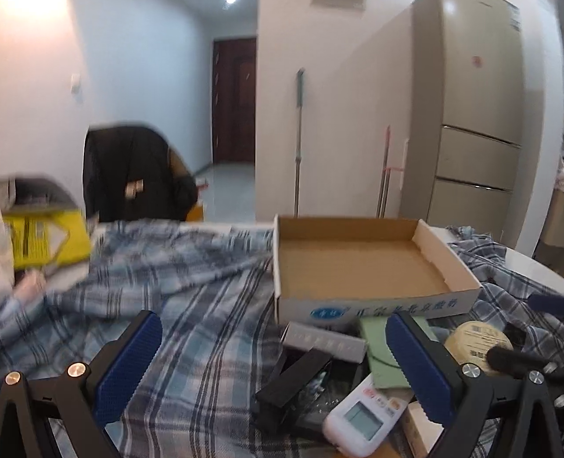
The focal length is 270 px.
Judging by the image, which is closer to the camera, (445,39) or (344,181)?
(445,39)

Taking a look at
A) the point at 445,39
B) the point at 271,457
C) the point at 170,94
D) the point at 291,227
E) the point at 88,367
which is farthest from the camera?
the point at 170,94

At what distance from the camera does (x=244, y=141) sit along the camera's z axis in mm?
4153

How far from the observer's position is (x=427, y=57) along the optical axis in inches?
41.27

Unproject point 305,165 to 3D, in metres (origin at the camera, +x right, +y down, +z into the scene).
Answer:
(0.143, -0.390, 1.618)

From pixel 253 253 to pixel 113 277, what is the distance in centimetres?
19.5

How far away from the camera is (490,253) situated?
0.361 metres

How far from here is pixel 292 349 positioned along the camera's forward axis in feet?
0.644

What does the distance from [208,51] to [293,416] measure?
4635 mm

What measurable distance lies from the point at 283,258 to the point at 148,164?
1.166 metres

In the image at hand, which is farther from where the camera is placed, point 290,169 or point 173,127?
point 173,127

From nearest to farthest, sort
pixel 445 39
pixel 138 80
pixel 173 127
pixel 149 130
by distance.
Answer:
pixel 445 39
pixel 149 130
pixel 138 80
pixel 173 127

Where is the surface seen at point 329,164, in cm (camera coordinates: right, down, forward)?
(29.0, -39.2, 160.0)

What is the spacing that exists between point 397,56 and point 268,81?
0.809m

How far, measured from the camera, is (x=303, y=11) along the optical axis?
1.229 m

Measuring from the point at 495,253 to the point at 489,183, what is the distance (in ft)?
3.293

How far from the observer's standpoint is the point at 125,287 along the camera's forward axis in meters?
0.271

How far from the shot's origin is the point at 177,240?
38.3 cm

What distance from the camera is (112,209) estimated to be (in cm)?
123.0

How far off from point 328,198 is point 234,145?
116.89 inches

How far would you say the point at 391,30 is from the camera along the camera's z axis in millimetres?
1211

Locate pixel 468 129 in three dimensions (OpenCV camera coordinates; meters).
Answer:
(0.865, -0.462, 0.967)

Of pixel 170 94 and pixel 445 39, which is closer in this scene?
pixel 445 39
